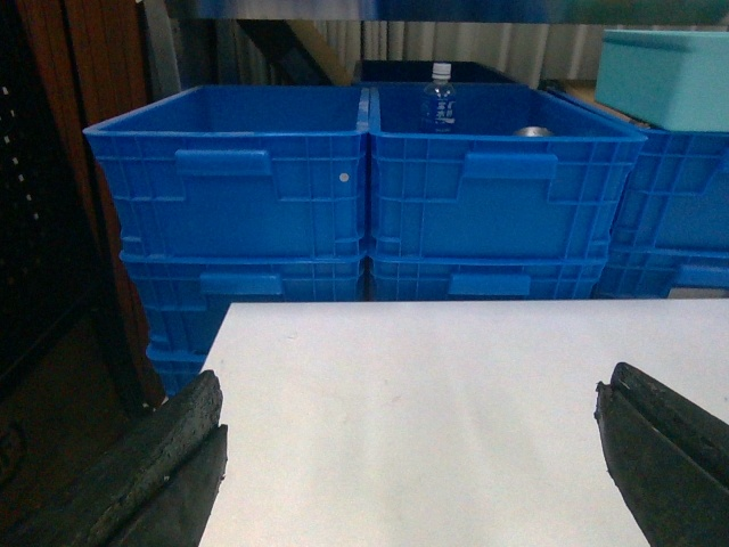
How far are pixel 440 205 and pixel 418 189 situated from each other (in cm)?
3.3

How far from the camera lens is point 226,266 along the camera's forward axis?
57.7 centimetres

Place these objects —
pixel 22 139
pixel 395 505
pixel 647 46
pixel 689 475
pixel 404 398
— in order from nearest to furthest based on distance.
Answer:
pixel 689 475 → pixel 395 505 → pixel 404 398 → pixel 647 46 → pixel 22 139

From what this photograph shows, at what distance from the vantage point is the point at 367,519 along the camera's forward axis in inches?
13.37

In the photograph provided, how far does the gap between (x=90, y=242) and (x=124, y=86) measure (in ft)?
0.996

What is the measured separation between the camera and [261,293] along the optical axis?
0.587 meters

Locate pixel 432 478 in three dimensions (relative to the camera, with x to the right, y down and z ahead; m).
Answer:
(0.047, 0.157, 0.371)

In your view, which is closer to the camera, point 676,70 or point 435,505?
point 435,505

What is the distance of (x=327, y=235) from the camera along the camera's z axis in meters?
0.564

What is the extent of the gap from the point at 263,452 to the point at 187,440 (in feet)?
1.101

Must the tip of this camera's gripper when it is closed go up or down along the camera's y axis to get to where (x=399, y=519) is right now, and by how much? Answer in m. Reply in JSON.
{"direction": "down", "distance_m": 0.152}

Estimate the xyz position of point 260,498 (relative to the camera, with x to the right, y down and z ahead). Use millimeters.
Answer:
(-88, 166, 355)

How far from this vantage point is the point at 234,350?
1.675 feet

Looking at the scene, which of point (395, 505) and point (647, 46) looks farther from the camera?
point (647, 46)

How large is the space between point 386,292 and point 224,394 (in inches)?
9.83

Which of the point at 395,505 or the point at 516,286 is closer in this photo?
the point at 395,505

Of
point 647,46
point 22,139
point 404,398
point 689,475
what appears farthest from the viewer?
point 22,139

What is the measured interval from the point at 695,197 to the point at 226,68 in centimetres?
102.5

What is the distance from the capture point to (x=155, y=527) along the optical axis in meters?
0.074

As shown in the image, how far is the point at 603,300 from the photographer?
0.603m

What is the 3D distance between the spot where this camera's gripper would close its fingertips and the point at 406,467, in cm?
30.9

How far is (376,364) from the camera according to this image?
49.4 cm

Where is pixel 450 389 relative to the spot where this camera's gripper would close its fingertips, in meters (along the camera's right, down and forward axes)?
(0.068, 0.083, 0.362)

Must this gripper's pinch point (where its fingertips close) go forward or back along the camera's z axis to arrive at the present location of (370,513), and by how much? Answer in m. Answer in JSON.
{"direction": "forward", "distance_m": 0.244}

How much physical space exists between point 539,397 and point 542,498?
4.63 inches

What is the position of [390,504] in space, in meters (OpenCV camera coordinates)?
(0.012, 0.169, 0.351)

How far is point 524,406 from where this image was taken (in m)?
0.443
